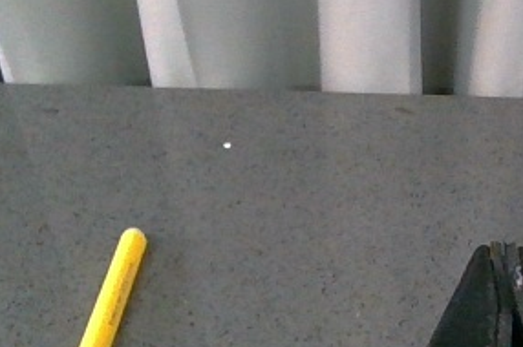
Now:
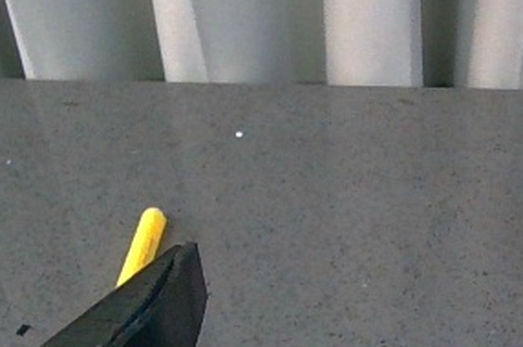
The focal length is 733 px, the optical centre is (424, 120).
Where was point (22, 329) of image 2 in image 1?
out of view
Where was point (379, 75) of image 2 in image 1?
[375, 81]
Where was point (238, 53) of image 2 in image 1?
[228, 56]
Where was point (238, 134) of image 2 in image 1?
[226, 145]
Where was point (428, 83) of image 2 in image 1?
[428, 89]
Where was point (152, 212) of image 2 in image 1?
[132, 233]
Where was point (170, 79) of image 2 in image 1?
[157, 84]
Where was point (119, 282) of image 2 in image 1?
[94, 311]
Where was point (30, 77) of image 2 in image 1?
[8, 81]
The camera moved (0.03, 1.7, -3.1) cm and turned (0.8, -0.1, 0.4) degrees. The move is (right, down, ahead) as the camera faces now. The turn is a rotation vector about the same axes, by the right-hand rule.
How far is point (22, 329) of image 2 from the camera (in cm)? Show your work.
Same point in image 1: out of view, so can't triangulate
Depth ≈ 40.5 cm
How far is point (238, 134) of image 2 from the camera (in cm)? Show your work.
Same point in image 1: (226, 145)
Lens distortion: small
Without the rotation = (226, 145) rotated by (-0.8, 0.1, -0.4) degrees = (227, 157)
Shift in y = 157 - 134 = 23 px
Pixels from centre = 157 - 120 = 37 px
Depth = (focal length · move down - pixels from centre · move ahead) / shift = (733 · 1.7 - 37 · (-3.1)) / 23 = (1246.1 - (-114.7)) / 23 = 1360.8 / 23 = 59.2 cm
